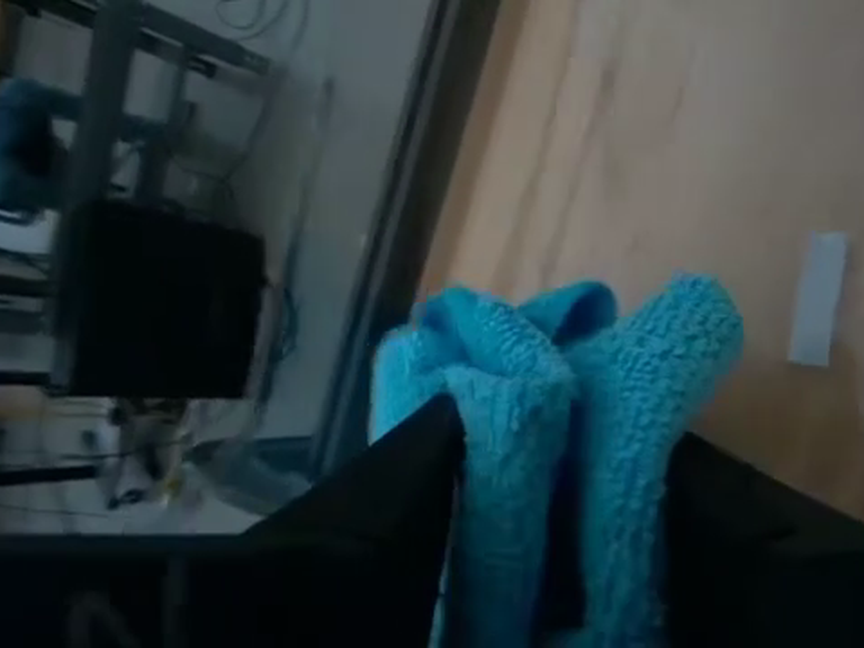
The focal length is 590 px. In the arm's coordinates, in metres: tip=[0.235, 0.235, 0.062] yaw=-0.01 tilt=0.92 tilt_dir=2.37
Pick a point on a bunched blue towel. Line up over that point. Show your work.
Bunched blue towel: at (566, 432)
Going straight down, the gripper lands at: (704, 441)
Gap right in the picture ~ 0.019 m, after correcting for the viewing angle (in raw pixels, the point is left of the landing spot)
Gap up in the picture ~ -0.002 m
Picture right, in the arm's axes = (cos(yaw), sin(yaw)) = (cos(-0.01), sin(-0.01)) = (1.000, -0.010)
Picture up, in the arm's axes = (-sin(yaw), cos(yaw)) = (0.010, 1.000)
Move = gap right * picture right + gap up * picture up = 0.019 * (1.000, -0.010) + (-0.002) * (0.010, 1.000) = (0.019, -0.002) m
Target = tip + move = (0.235, 0.235) + (0.019, -0.002) = (0.254, 0.233) m
Distance to move = sqrt(0.019**2 + (-0.002)**2) = 0.019 m
Lined up before the move (within 0.02 m)? 0.019 < 0.02, so yes
